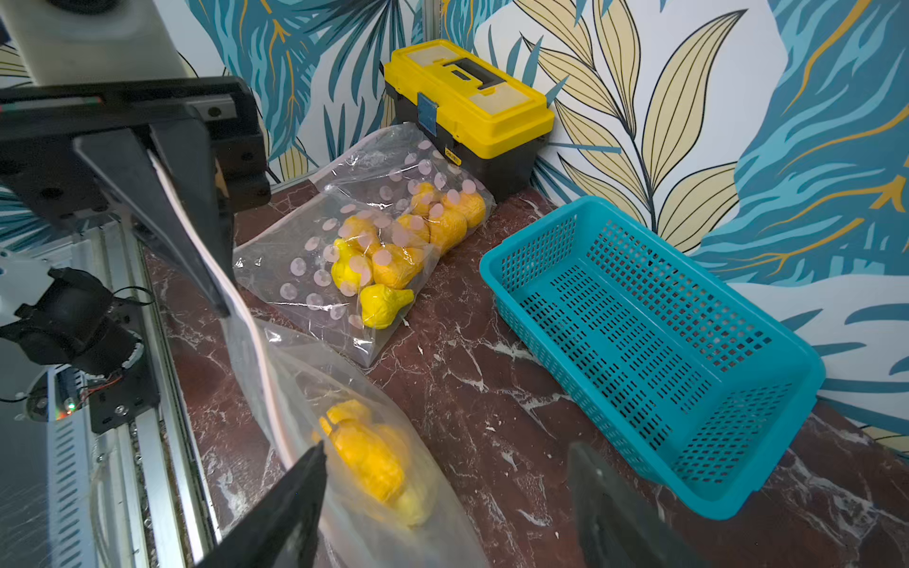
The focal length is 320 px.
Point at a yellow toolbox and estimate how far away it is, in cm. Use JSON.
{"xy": [481, 115], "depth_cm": 53.4}
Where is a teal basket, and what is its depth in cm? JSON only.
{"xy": [686, 373], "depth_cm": 46.8}
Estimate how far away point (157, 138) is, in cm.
13.8
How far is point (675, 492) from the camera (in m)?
0.293
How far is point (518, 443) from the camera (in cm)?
41.4
